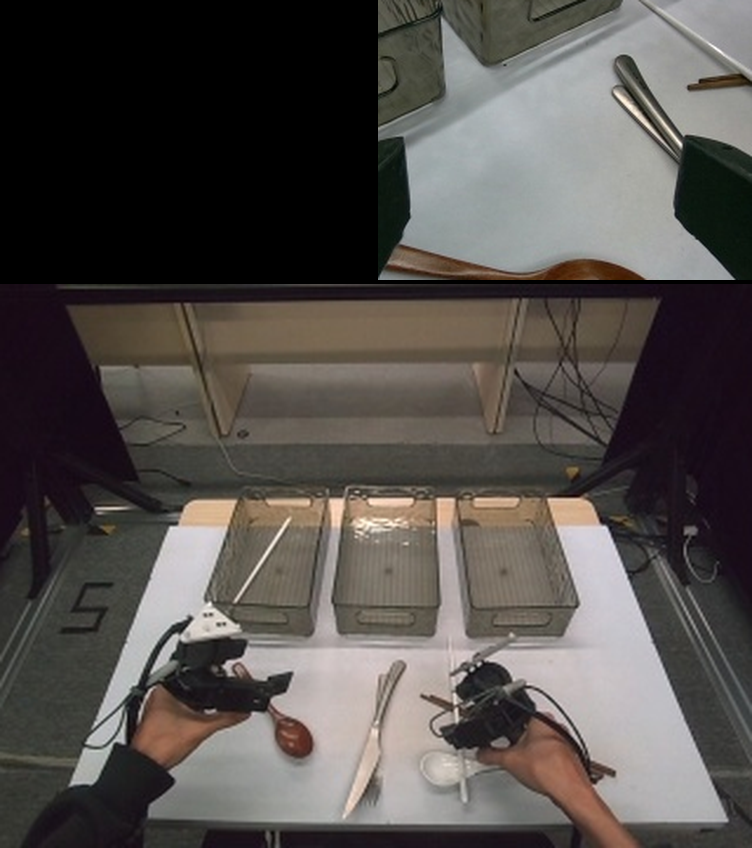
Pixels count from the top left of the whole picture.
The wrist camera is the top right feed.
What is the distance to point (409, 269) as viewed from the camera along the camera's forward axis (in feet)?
0.588

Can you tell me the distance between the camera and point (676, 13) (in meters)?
0.339

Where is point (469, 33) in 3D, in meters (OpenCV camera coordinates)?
(-0.071, -0.080, 0.249)

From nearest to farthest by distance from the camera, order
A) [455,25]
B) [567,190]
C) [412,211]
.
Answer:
1. [412,211]
2. [567,190]
3. [455,25]

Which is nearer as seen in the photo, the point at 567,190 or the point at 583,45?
the point at 567,190

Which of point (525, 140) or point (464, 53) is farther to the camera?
point (464, 53)

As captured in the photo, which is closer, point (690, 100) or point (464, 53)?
point (464, 53)

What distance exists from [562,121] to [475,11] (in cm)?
9.6

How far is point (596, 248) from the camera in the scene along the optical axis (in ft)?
0.701

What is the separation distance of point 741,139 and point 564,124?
0.133 m

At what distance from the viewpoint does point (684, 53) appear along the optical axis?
0.314m

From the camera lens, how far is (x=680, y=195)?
0.101m

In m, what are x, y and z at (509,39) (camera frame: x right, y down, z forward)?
(-0.041, -0.073, 0.249)

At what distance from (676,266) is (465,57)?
20.4 cm

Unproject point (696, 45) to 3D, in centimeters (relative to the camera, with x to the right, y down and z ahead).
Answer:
(11.3, -8.3, 32.2)

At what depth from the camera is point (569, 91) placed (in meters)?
0.267

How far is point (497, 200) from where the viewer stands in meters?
0.214

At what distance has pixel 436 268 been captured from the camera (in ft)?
0.597

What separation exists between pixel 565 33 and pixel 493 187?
0.494 feet

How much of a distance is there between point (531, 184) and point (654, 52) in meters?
0.163

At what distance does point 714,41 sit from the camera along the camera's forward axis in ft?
1.083

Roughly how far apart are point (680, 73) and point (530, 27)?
0.428ft

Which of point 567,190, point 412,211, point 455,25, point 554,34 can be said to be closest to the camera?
point 412,211
